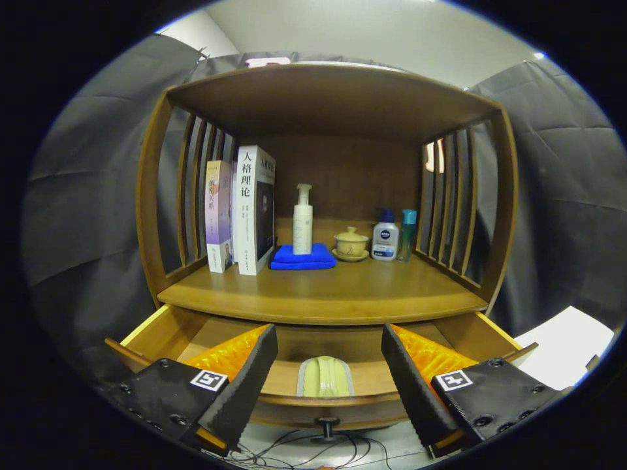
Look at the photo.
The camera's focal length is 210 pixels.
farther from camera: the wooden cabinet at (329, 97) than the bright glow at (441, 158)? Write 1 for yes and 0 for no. 0
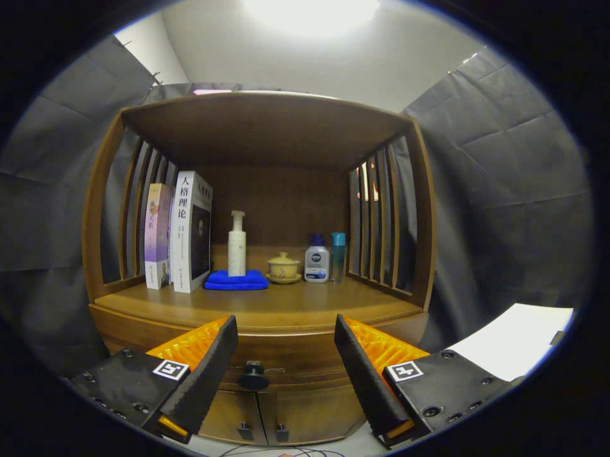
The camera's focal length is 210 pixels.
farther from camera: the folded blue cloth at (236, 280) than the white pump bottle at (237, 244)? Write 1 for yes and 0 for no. 0
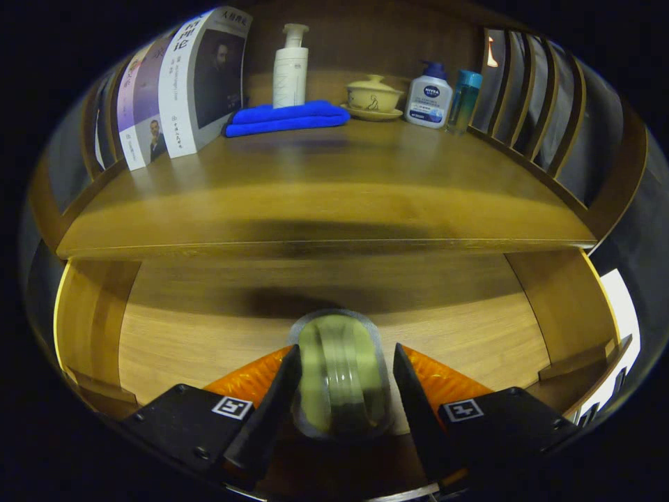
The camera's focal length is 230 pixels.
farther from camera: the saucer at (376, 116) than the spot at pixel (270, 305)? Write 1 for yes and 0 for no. 1
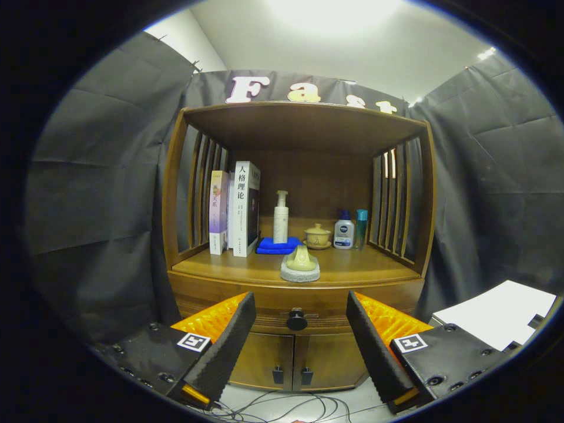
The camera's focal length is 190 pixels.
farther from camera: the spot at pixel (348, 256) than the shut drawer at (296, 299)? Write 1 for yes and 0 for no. 1
